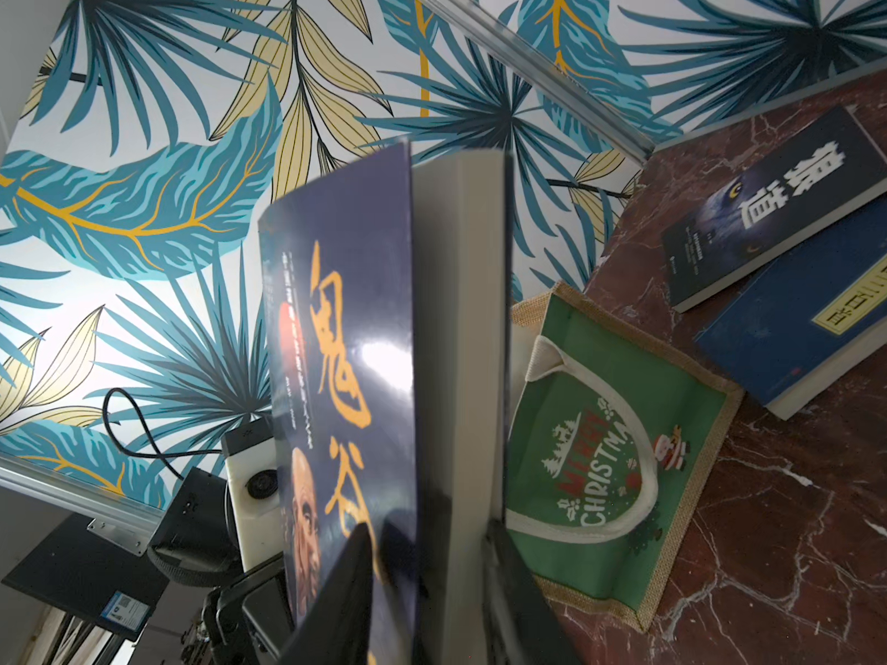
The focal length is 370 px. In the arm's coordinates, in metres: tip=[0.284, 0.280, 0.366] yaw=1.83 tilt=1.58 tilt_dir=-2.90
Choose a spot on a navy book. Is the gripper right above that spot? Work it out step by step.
Navy book: at (835, 305)
Where the gripper would land: right of the image
Gap right in the image ≈ 0.158 m, ignoring height (the point only appears left of the landing spot because of the viewpoint)
Gap up in the image ≈ 0.246 m
Image right, in the arm's axes = (cos(yaw), sin(yaw)) = (cos(1.83), sin(1.83)) = (-0.256, 0.967)
Image up, in the arm's axes = (-sin(yaw), cos(yaw)) = (-0.967, -0.256)
Move = gap right * image right + gap up * image up = 0.158 * (-0.256, 0.967) + 0.246 * (-0.967, -0.256) = (-0.278, 0.090) m
New position = tip + move = (0.284, 0.280) + (-0.278, 0.090) = (0.006, 0.370) m
Distance to move = sqrt((-0.278)^2 + 0.090^2) = 0.292 m
Lined up (within 0.02 m)? 0.292 >= 0.02, so no
